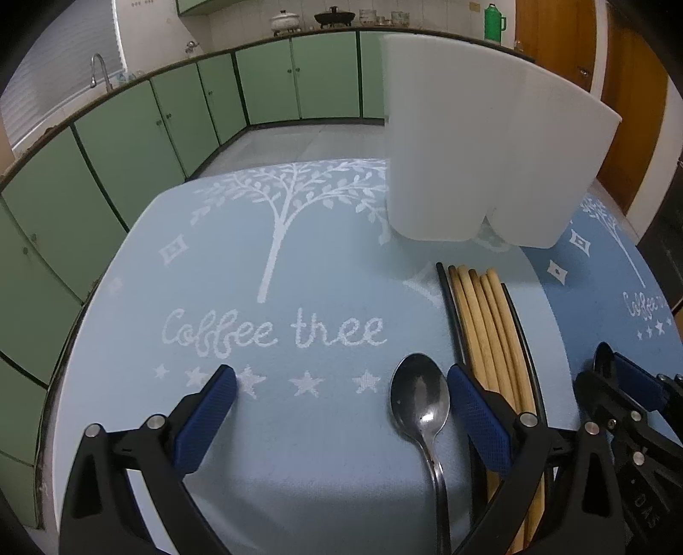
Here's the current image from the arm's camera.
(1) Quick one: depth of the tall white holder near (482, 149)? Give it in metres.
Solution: Looks like 0.102 m.
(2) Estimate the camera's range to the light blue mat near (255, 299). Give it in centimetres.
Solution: Around 14.2 cm.
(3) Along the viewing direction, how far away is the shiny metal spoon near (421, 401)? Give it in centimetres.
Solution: The shiny metal spoon near (421, 401) sits about 9.6 cm away.
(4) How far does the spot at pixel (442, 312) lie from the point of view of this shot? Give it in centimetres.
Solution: Around 13.0 cm.
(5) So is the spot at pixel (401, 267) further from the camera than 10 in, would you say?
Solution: no
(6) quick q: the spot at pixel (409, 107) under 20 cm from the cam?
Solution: yes
